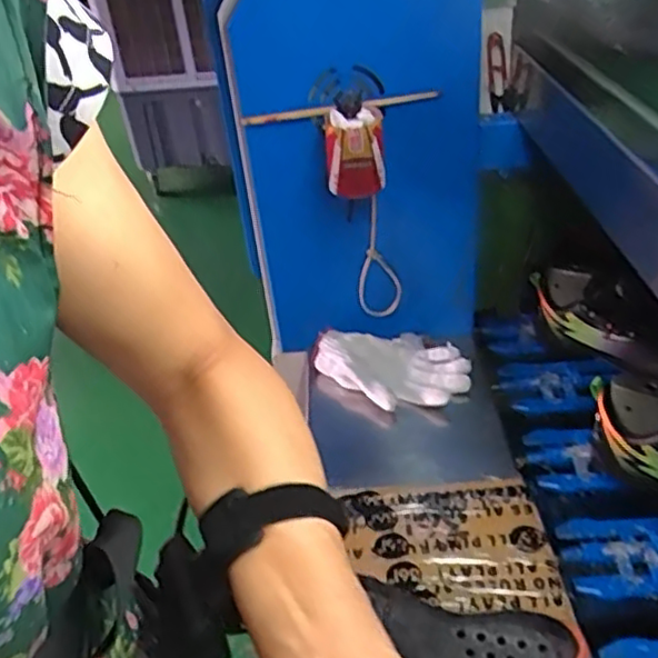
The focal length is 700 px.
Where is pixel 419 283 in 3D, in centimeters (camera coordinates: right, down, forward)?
(12.4, -6.2, 96.2)

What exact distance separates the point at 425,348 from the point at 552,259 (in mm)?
215

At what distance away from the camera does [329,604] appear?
0.313m

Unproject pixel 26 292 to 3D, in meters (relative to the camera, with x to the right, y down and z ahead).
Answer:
(-0.107, -0.013, 0.247)

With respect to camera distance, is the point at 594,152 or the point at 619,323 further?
the point at 619,323

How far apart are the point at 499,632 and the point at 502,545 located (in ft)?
0.377

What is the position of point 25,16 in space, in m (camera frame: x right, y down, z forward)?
(-0.093, -0.096, 0.215)

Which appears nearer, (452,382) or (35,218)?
(35,218)

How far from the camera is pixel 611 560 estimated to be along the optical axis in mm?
703

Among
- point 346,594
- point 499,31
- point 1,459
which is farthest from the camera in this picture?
point 499,31

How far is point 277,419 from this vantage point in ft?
1.237

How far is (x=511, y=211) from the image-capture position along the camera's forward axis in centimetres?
95.7

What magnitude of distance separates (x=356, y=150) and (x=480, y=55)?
198 mm

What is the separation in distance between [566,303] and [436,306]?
0.177 meters

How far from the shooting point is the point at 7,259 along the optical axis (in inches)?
9.47

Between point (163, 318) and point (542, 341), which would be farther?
point (542, 341)

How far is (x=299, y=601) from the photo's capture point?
315 mm

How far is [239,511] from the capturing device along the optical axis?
35.0 cm

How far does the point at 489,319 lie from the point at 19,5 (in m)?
0.915

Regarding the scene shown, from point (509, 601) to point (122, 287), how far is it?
49.5 cm

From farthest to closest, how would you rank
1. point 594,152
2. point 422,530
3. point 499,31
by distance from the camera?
point 499,31, point 422,530, point 594,152

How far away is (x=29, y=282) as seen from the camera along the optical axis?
24.8cm

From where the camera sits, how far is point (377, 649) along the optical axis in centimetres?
30.0
